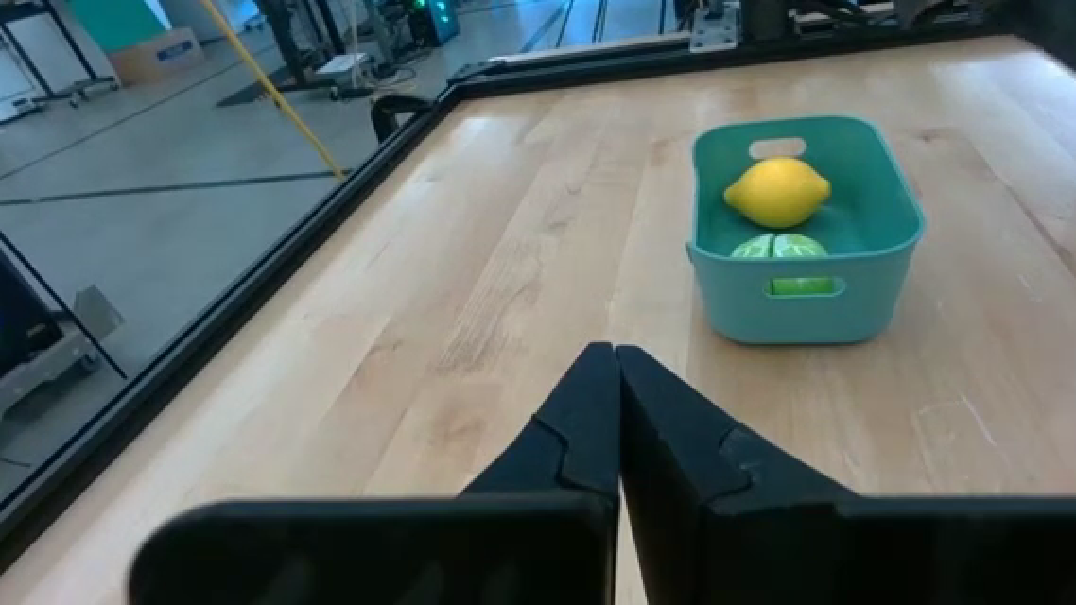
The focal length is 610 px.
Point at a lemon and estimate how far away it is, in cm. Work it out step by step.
Pixel: (780, 190)
Opposite edges: (752, 221), (804, 163)
Size in the image = √((804 - 752)² + (221 - 163)²) = 78 px
Physical size ≈ 4.4 cm
Distance from the camera = focal length · physical size / size in the image = 610 · 4.4 / 78 = 34.4 cm
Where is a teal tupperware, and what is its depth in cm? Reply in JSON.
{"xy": [868, 224], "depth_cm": 34.1}
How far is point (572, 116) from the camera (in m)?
0.626
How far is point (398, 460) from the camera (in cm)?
29.0
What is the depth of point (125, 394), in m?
0.351
